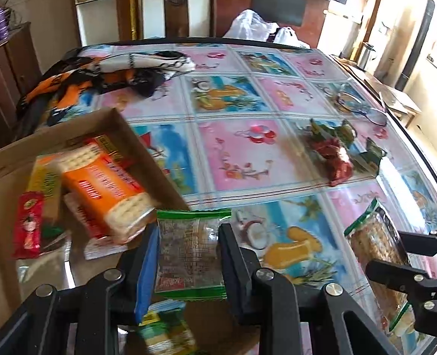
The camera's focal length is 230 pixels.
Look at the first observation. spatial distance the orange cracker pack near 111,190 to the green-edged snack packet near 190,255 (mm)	118
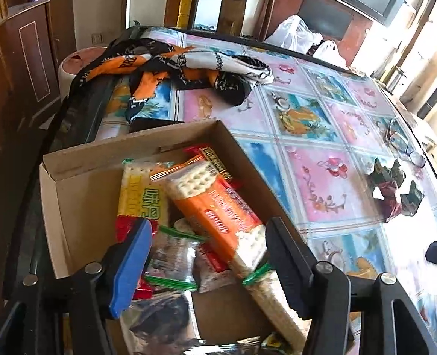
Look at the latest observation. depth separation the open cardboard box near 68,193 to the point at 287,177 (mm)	101
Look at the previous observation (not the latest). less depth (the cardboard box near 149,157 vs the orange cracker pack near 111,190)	orange cracker pack
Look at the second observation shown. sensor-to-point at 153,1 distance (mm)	1054
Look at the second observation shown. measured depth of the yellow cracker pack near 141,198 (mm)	202
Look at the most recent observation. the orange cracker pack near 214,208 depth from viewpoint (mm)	197
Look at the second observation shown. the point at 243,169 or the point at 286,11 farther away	point at 286,11
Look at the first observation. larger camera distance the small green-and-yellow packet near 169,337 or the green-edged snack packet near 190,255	small green-and-yellow packet
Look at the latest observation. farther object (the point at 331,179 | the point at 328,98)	point at 328,98
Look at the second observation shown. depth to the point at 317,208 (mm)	286
